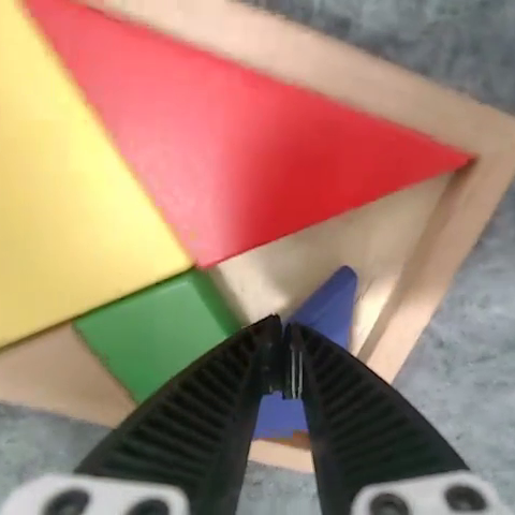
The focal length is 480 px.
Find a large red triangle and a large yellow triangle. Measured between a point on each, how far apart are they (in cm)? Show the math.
Large red triangle: pixel (244, 156), depth: about 10.4 cm
Large yellow triangle: pixel (70, 238), depth: about 11.3 cm
Difference across the image: about 4.5 cm
Depth difference = 11.3 - 10.4 = 0.9 cm
Total distance = sqrt(difference across the image^2 + depth difference^2) = sqrt(4.5^2 + 0.9^2) = 4.6 cm
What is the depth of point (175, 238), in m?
0.113
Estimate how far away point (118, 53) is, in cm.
9.5
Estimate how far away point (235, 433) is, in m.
0.094
